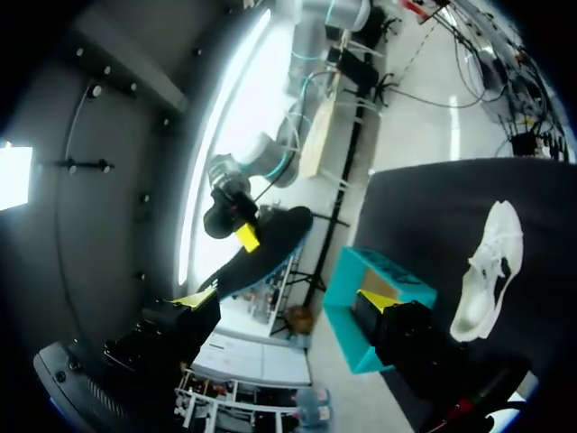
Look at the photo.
1. the point at (365, 98) or the insole at (265, 244) nearer to camera
(A) the insole at (265, 244)
(B) the point at (365, 98)
(A) the insole at (265, 244)
2. Under 5 m from the camera, the point at (186, 142)?
(A) Yes
(B) No
(A) Yes
3. The insole at (265, 244) is how far from the point at (244, 283)?
(A) 0.046 m
(B) 0.033 m
(C) 0.065 m
(C) 0.065 m
4. So how far away from us is the point at (353, 142) in this picture?
(A) 4.847 m
(B) 3.151 m
(C) 2.048 m
(B) 3.151 m
5. Report the point-to-point distance between the point at (370, 271) and the point at (353, 142).
(A) 3.047 m
(B) 0.497 m
(C) 1.665 m
(D) 0.910 m
(A) 3.047 m
6. Given the point at (370, 271) and the point at (369, 200), return the one farther from the camera.
(A) the point at (369, 200)
(B) the point at (370, 271)
(A) the point at (369, 200)
7. depth of the point at (244, 283)
(A) 0.053 m
(B) 0.115 m
(C) 0.252 m
(C) 0.252 m
